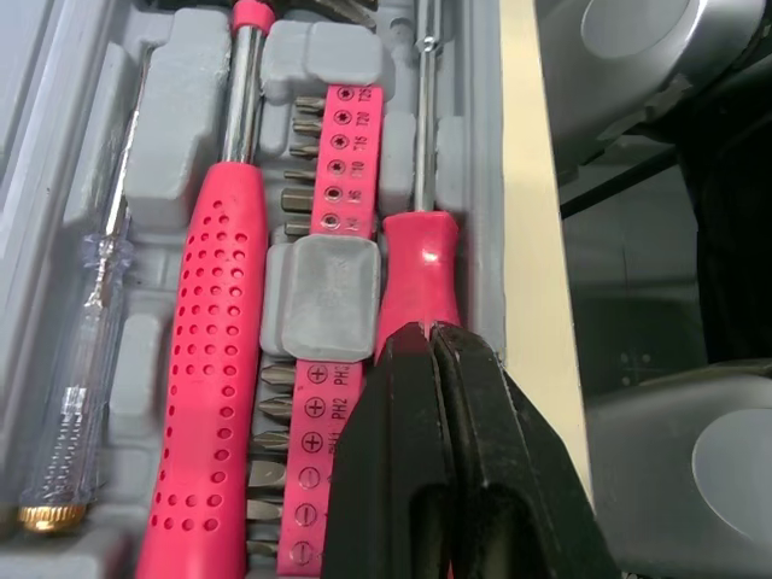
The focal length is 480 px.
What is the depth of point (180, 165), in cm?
12.1
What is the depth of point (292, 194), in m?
0.123
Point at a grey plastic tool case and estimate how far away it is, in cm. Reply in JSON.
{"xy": [70, 53], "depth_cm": 12.4}
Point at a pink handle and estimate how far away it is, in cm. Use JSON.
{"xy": [194, 537], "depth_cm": 9.8}
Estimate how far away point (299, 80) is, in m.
0.130
